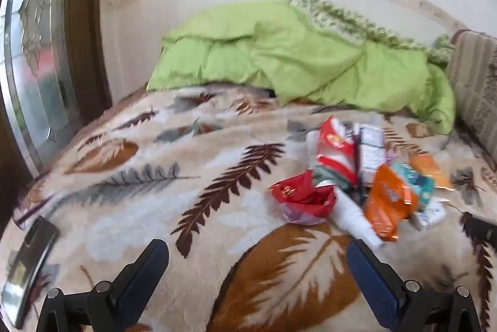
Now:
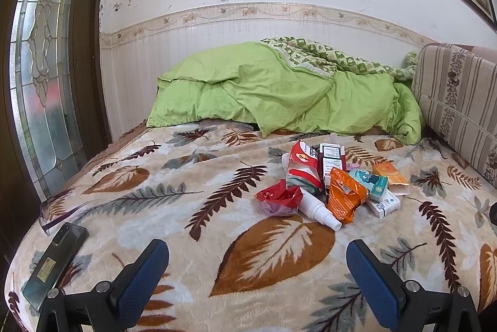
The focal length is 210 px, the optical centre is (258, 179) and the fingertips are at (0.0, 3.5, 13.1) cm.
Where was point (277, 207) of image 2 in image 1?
[300, 213]
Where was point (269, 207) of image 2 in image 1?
[289, 212]
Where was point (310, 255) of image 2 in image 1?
[341, 291]
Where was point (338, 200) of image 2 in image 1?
[382, 209]
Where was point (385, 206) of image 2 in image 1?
[430, 218]
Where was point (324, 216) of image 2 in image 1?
[362, 231]
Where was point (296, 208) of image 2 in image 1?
[327, 216]
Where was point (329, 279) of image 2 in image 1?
[362, 328]
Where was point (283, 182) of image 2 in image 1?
[309, 174]
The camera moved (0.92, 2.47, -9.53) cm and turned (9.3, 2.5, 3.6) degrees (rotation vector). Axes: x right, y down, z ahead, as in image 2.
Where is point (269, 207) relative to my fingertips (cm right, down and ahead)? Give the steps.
In image 1: (289, 212)
Lens distortion: small
Corrected for the turn = (289, 212) rotated by (-9.3, -2.5, -3.6) degrees = (284, 246)
Parallax in y = 246 − 207 = 39 px
Pixels from centre = 246 − 179 = 67 px
Depth = (focal length × move down − pixels from centre × move ahead) ÷ parallax = (210 × 2.47 − 67 × (-9.53)) ÷ 39 = (518.7 − (-638.51)) ÷ 39 = 1157.21 ÷ 39 = 29.7 cm
Right of the camera = (x − centre x) × depth ÷ focal length = (269 − 258) × 29.7 ÷ 210 = 1.6 cm
Down from the camera = (y − centre y) × depth ÷ focal length = (207 − 179) × 29.7 ÷ 210 = 4.0 cm
From the fingertips = (right, down, depth) − fingertips = (1.6, 4.0, 29.7) − (0.0, 3.5, 13.1) = (1.6, 0.5, 16.6) cm
Between the fingers? no
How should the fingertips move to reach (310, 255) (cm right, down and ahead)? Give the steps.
In image 1: (341, 291)
Lens distortion: too large to triangulate
Estimated depth ≈ 23.5 cm
Right of the camera ≈ 6.3 cm
Down from the camera ≈ 9.1 cm
From the fingertips = (right, down, depth) − fingertips = (6.3, 9.1, 23.5) − (0.0, 3.5, 13.1) = (6.3, 5.6, 10.4) cm
Between the fingers? no
